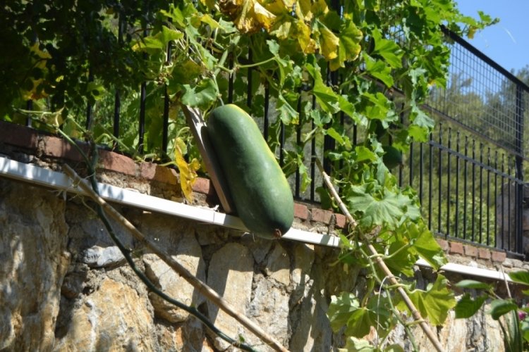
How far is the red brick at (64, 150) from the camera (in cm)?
289.8
